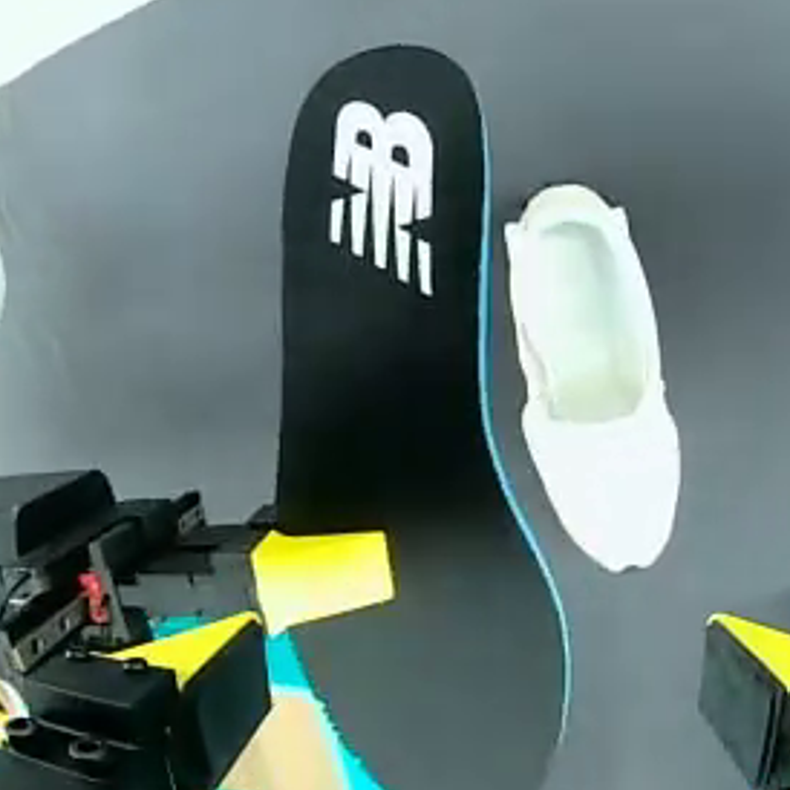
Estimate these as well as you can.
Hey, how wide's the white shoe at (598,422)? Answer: 8.1 cm
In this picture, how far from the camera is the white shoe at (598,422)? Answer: Roughly 32.1 cm.
